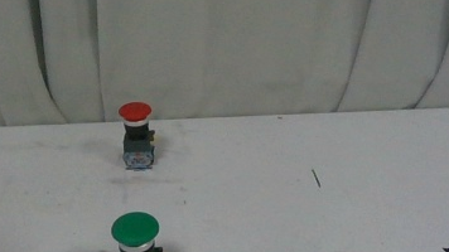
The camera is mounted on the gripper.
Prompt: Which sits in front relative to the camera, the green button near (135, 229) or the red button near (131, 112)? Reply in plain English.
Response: Between the red button near (131, 112) and the green button near (135, 229), the nearer to the camera turns out to be the green button.

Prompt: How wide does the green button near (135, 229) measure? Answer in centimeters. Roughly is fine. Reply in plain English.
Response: A grasp on the green button near (135, 229) requires a jaw opening of about 4 cm.

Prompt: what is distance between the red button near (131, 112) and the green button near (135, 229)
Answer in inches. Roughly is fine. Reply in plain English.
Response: The direct distance between the red button near (131, 112) and the green button near (135, 229) works out to 9 in.

